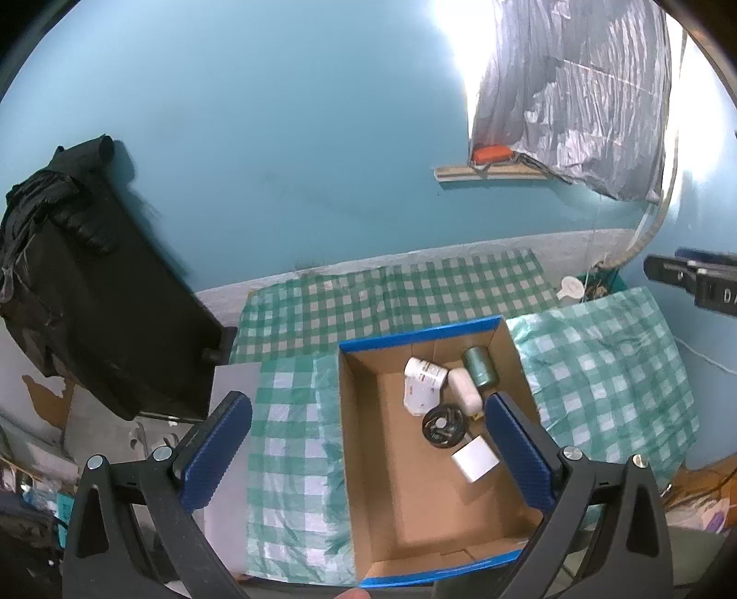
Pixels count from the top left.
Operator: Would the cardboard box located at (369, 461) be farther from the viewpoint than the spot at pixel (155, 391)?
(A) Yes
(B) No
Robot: B
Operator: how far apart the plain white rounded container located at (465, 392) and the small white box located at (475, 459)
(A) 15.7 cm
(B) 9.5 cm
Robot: B
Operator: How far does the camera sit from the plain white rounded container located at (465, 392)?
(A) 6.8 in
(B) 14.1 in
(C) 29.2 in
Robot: B
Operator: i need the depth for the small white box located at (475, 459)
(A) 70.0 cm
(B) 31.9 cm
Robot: B
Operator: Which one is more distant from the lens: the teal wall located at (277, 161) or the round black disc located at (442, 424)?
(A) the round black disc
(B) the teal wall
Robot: B
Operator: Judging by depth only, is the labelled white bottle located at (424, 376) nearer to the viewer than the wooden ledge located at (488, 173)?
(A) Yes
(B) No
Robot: A
